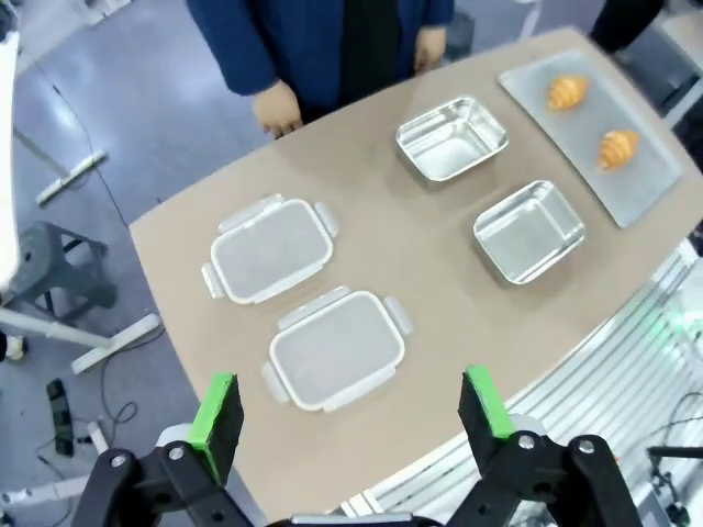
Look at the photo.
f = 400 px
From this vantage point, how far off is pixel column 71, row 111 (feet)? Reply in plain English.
Close to 6.2 feet.

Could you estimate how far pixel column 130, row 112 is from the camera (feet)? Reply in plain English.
About 6.1 feet from the camera.

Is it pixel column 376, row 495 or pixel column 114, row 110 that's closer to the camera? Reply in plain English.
Pixel column 376, row 495, I think.

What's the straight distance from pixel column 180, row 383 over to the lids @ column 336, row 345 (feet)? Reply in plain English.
That's roughly 3.7 feet.

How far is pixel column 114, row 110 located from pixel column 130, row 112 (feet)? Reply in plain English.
Around 0.4 feet, point to point.

